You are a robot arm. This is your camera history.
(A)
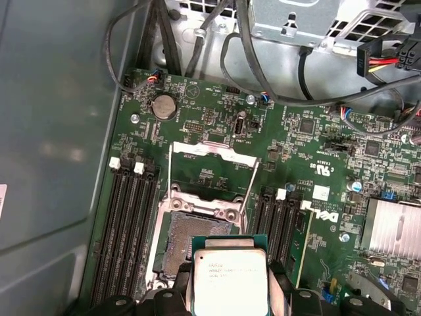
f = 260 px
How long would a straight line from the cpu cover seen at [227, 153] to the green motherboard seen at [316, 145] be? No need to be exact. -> I'd say 0.08 m.
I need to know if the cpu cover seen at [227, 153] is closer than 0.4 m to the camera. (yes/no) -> Yes
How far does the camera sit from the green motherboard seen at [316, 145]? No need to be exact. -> About 0.22 m from the camera.
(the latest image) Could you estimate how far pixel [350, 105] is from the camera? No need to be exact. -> It's roughly 0.23 m from the lens.
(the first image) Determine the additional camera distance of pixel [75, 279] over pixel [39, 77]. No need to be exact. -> Looks like 0.09 m.
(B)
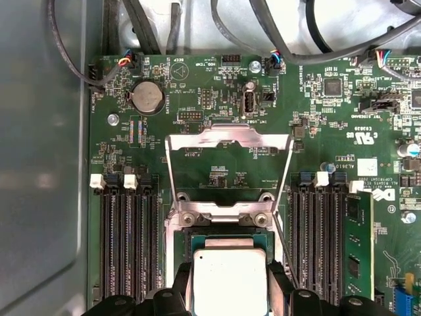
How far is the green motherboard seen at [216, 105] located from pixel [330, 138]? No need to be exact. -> That's roughly 0.08 m.
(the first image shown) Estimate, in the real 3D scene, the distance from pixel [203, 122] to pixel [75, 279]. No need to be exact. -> I get 0.17 m.
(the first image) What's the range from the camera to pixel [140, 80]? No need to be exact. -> The camera is 0.23 m from pixel [140, 80].
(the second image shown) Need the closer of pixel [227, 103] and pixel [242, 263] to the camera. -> Should be pixel [242, 263].
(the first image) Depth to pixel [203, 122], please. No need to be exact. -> Close to 0.22 m.
